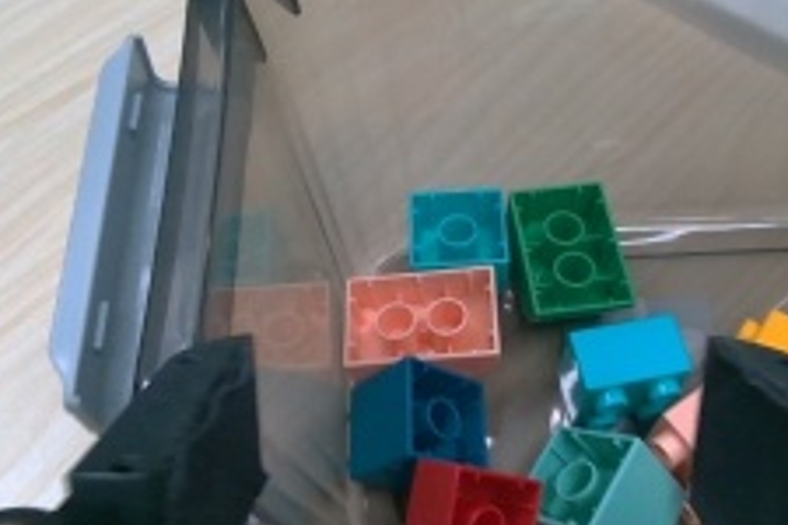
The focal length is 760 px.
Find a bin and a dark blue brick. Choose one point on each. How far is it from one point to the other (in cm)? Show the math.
Bin: pixel (250, 162), depth ≈ 16.2 cm
Dark blue brick: pixel (418, 418), depth ≈ 22.8 cm
Offset in the image plane ≈ 7.0 cm
Depth offset = 22.8 - 16.2 = 6.6 cm
Total distance = √(offset in the image plane² + depth offset²) = √(7.0² + 6.6²) = 9.6 cm
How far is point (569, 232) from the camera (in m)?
0.253
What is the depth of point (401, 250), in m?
0.283
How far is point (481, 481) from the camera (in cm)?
20.7
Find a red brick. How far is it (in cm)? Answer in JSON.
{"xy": [471, 505], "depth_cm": 20.6}
